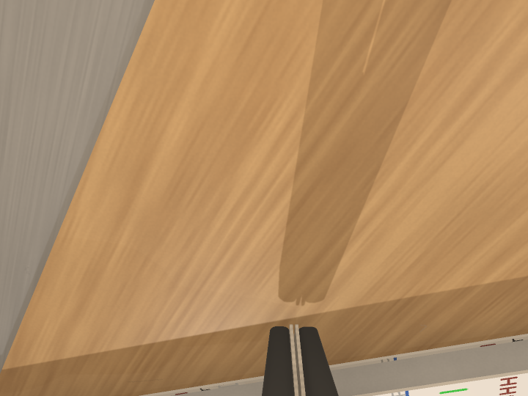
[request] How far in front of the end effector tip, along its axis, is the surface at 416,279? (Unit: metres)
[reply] ~0.007 metres
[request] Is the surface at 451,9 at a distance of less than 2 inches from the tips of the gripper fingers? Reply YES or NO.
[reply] NO
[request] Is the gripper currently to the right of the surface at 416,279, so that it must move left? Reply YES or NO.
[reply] NO
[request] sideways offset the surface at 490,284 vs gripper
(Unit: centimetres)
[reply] 6.0 centimetres right
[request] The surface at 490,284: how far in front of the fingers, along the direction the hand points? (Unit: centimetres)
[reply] ~0.7 centimetres
